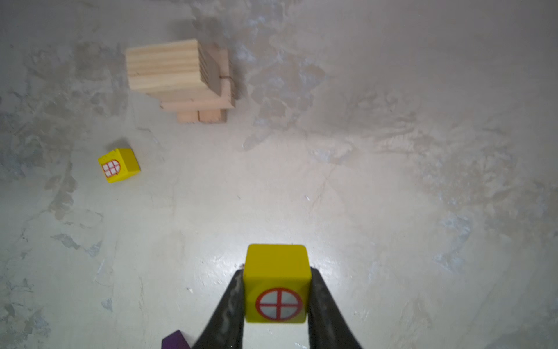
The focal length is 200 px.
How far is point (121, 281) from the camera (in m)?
0.25
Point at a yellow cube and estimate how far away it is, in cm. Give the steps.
Location: (277, 274)
Endpoints: (243, 283), (310, 283)
Apparent span = 310 − 243 = 67 px
Physical span ≈ 2.8 cm
Distance from the camera = focal length × physical span / apparent span = 200 × 2.8 / 67 = 8.4 cm
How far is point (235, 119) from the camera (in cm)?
22.2
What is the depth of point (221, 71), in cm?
19.1
